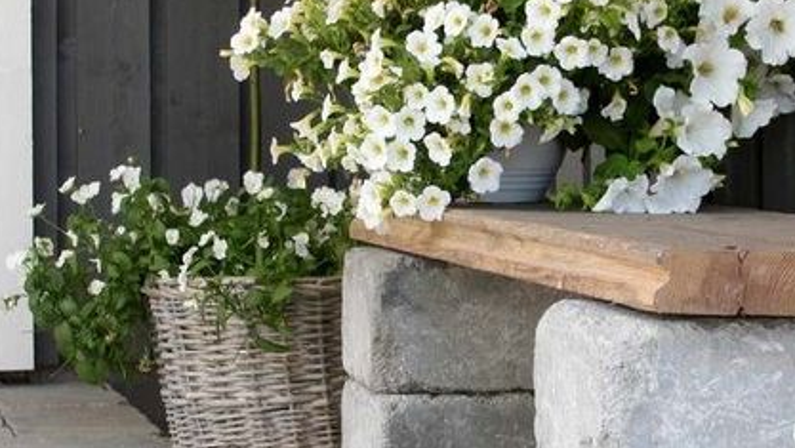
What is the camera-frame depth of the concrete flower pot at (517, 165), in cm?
362.1
